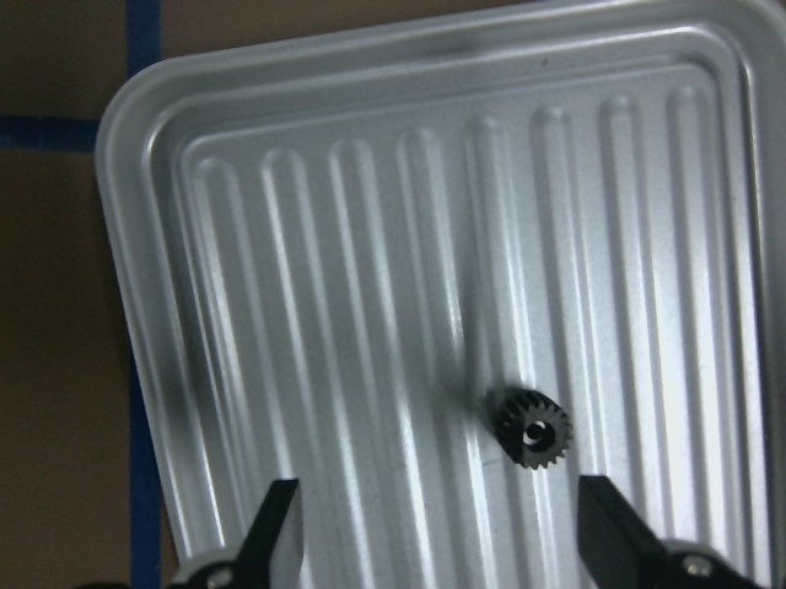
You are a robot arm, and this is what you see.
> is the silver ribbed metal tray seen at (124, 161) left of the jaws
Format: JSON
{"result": true}
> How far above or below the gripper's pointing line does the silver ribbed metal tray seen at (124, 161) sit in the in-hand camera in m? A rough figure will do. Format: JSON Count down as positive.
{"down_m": -0.10}
